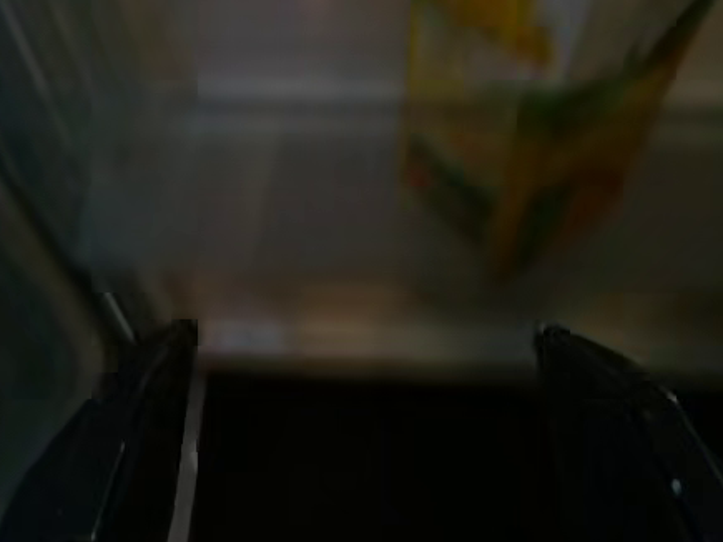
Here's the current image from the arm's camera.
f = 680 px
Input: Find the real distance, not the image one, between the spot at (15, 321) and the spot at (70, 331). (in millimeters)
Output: 78
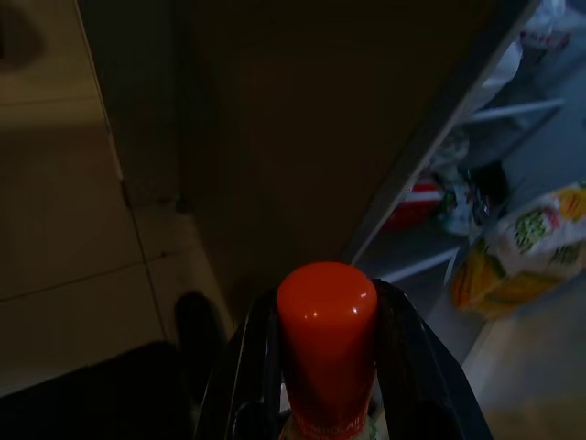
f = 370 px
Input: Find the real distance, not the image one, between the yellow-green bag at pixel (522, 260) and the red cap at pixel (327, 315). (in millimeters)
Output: 418
